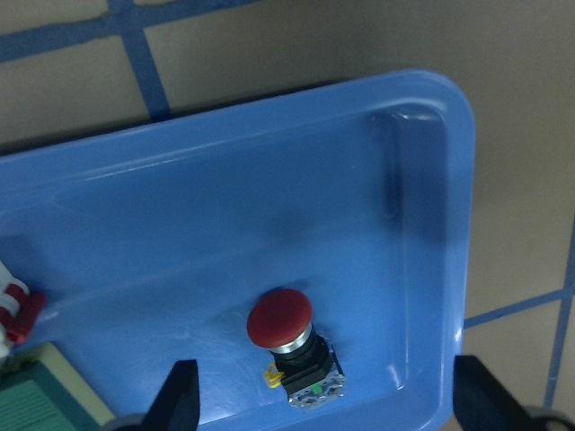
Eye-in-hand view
What's the z-distance of the spot at (535,31) from the camera?
1. 21 cm
2. 83 cm
3. 42 cm
Answer: 1. 21 cm
How much distance separates the camera from the spot at (99,101)?
1. 18 cm
2. 2 cm
3. 9 cm
4. 4 cm
Answer: 1. 18 cm
Depth to the spot at (262,168), please.
1. 46 cm
2. 10 cm
3. 21 cm
4. 5 cm
Answer: 3. 21 cm
